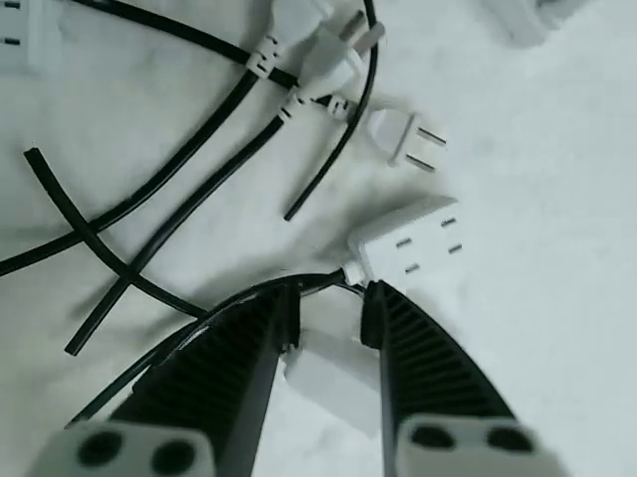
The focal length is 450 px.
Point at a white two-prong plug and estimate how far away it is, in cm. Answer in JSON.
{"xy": [396, 131], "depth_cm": 19.5}
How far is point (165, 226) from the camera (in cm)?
18.7
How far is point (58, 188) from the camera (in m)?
0.172
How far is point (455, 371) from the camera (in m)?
0.096
